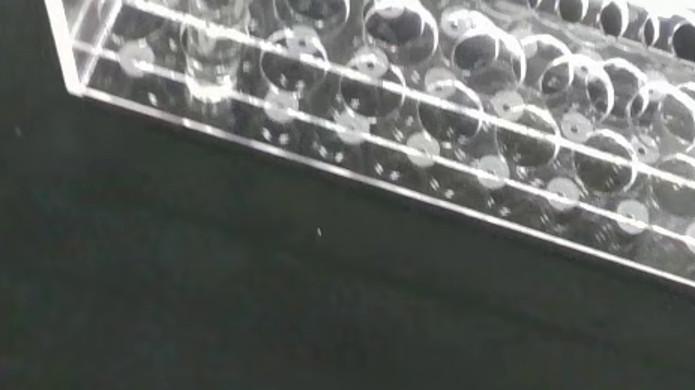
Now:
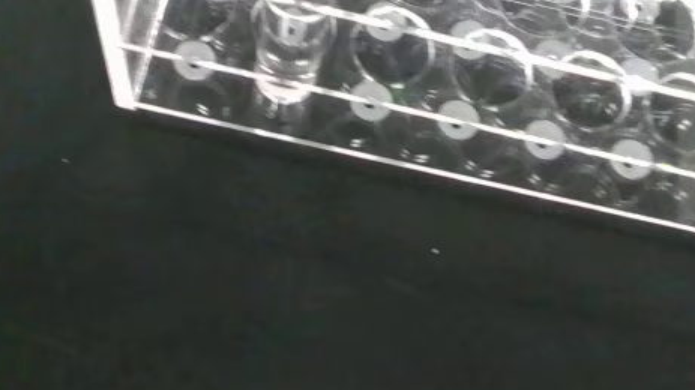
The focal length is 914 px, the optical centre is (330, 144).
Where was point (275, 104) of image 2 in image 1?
[201, 101]
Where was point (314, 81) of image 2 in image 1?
[231, 87]
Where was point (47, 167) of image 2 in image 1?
[5, 136]
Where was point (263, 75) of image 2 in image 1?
[191, 78]
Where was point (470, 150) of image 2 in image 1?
[359, 154]
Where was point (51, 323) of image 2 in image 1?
out of view
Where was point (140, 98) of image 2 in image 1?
[87, 86]
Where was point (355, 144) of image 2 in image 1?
[266, 140]
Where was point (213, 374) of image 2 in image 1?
[125, 315]
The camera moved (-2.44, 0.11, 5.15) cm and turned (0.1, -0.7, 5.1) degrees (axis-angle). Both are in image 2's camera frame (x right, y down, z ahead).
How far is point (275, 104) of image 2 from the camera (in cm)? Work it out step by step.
Match in image 1: (201, 101)
Lens distortion: small
Without the rotation = (201, 101) rotated by (-0.1, 0.7, -5.1) degrees = (209, 114)
Shift in x = 209 − 275 = -66 px
Pixels from centre = 209 − 330 = -121 px
Depth = (focal length × move right − pixels from centre × move ahead) ÷ shift = (914 × (-2.44) − (-121) × 5.15) ÷ (-66) = (-2230.16 − (-623.15)) ÷ (-66) = -1607.01 ÷ (-66) = 24.3 cm
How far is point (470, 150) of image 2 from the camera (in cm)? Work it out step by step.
Match in image 1: (359, 154)
Lens distortion: small
Without the rotation = (359, 154) rotated by (-0.1, 0.7, -5.1) degrees = (371, 152)
Shift in x = 371 − 470 = -99 px
Pixels from centre = 371 − 330 = 41 px
Depth = (focal length × move right − pixels from centre × move ahead) ÷ shift = (914 × (-2.44) − 41 × 5.15) ÷ (-99) = (-2230.16 − 211.15) ÷ (-99) = -2441.31 ÷ (-99) = 24.7 cm
